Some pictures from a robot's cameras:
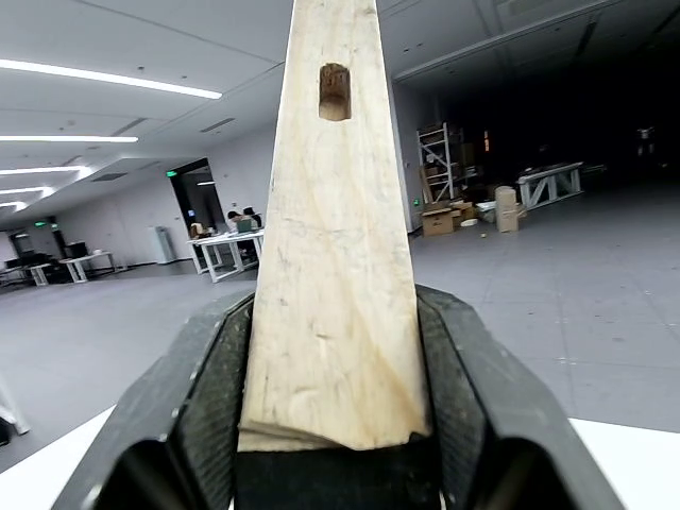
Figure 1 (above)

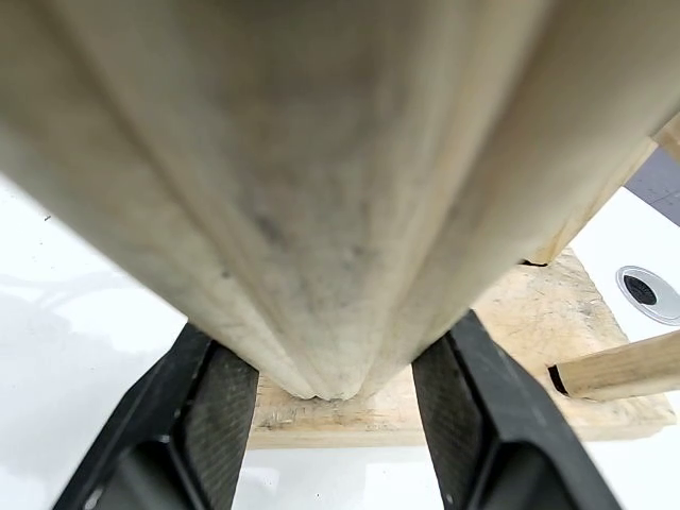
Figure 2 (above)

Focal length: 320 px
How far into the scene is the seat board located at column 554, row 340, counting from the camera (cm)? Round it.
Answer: 17 cm
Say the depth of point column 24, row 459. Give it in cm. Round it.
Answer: 13 cm
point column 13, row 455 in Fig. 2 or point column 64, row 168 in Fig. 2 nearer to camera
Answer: Point column 64, row 168 in Fig. 2
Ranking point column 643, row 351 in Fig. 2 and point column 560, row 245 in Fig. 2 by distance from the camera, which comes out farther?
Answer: Point column 560, row 245 in Fig. 2
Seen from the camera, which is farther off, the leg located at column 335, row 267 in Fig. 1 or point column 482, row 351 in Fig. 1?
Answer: The leg located at column 335, row 267 in Fig. 1
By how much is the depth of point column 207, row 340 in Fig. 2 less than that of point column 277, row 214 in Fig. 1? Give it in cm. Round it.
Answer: 3 cm
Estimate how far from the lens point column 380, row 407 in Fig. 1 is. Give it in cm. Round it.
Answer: 7 cm
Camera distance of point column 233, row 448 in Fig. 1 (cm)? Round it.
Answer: 7 cm
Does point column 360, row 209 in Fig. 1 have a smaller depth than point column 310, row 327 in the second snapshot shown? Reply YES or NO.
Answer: NO
